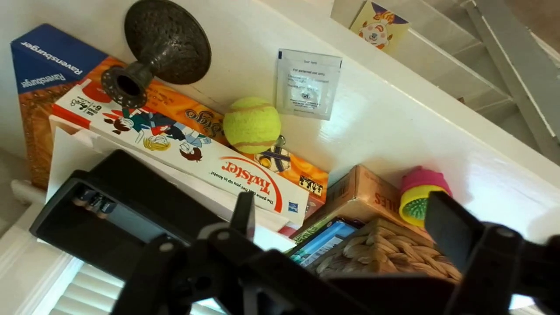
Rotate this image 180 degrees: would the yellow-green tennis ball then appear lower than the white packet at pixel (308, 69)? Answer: No
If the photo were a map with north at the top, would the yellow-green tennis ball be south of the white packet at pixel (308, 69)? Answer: Yes
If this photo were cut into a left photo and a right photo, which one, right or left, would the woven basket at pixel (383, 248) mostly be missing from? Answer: Left
